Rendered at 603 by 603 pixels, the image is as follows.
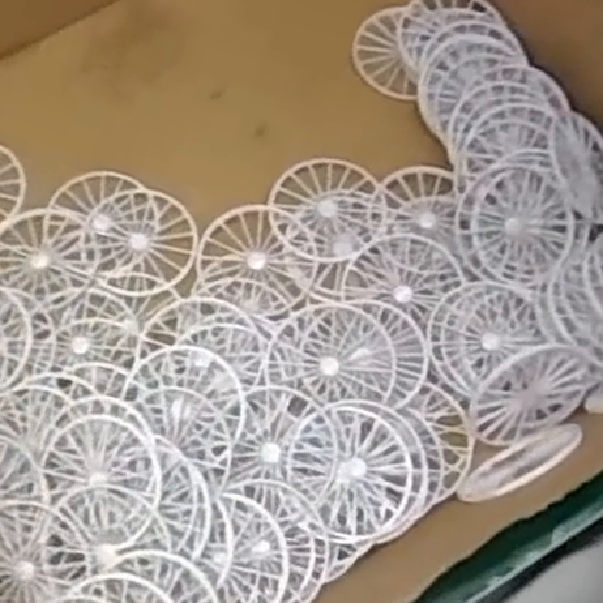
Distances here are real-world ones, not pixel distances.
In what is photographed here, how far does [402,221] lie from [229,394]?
0.112m

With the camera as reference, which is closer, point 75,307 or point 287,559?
point 287,559

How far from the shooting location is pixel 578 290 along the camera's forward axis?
0.434 m

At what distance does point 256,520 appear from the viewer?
38.6 centimetres

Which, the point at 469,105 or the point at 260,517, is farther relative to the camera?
the point at 469,105

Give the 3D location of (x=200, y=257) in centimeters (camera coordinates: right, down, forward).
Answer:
(-4.4, -1.9, 44.5)

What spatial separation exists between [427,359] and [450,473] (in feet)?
0.150

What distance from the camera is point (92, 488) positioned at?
15.05 inches

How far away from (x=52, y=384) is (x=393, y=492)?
14.1cm

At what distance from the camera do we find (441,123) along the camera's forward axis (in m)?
0.466

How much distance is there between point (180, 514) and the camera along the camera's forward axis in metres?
0.383

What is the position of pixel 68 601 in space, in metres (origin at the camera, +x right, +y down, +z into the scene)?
(-0.085, 0.109, 0.370)

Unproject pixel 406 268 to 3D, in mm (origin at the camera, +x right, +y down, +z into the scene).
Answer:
(44, -14, 444)

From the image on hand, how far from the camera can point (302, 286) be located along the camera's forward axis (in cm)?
44.4

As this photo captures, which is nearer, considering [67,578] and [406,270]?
[67,578]

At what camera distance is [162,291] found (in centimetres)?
44.1

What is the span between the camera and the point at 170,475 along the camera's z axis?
0.386 meters

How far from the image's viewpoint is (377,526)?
0.389 meters

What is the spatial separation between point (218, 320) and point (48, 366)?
0.073 metres

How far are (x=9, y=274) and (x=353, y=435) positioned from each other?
0.537ft
